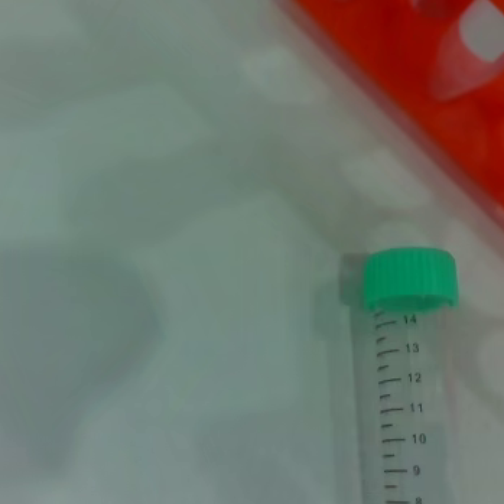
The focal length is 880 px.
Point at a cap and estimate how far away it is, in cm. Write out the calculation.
Location: (412, 279)
Opposite edges: (364, 280), (457, 280)
Size in the image = 457 - 364 = 93 px
Physical size ≈ 1.9 cm
Depth = focal length * physical size / size in the image = 880 * 1.9 / 93 = 18.0 cm
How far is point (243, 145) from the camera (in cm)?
20.6
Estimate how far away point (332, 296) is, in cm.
19.9
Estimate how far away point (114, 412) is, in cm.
17.8
